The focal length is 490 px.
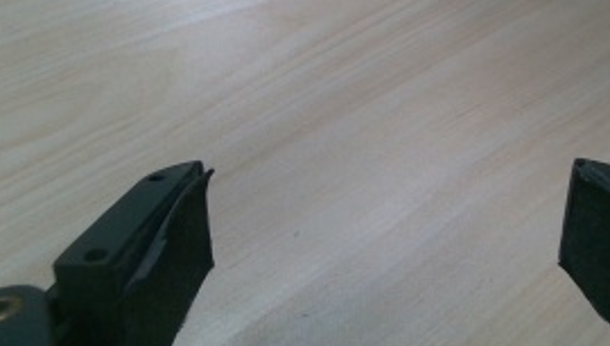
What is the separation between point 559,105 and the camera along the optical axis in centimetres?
18.0

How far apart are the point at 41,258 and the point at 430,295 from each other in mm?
114

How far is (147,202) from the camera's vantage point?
0.080m

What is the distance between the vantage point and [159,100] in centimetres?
18.2

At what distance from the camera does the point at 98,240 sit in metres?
0.071

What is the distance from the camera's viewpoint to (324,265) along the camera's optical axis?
14.7 centimetres

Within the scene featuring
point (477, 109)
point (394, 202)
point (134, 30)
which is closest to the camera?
point (394, 202)

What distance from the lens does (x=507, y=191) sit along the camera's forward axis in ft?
0.524

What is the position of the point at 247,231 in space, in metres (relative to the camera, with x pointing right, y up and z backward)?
(-0.017, -0.018, -0.153)

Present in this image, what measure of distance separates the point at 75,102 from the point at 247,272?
0.303 ft

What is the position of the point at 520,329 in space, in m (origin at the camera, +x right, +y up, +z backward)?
(0.061, -0.044, -0.135)

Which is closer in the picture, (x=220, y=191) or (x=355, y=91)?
(x=220, y=191)

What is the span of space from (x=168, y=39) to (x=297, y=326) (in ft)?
0.413

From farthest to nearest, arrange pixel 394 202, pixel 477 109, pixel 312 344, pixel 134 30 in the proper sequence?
pixel 134 30, pixel 477 109, pixel 394 202, pixel 312 344

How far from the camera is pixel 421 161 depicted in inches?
6.55

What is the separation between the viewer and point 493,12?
20.9 centimetres

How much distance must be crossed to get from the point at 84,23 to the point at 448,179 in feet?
0.518

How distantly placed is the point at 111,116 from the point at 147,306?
121 mm

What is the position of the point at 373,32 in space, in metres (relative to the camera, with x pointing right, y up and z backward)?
(0.029, 0.059, -0.202)

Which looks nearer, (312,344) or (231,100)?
(312,344)

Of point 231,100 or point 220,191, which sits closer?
point 220,191

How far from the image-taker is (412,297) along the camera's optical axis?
0.462 ft

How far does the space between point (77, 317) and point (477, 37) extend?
184 mm
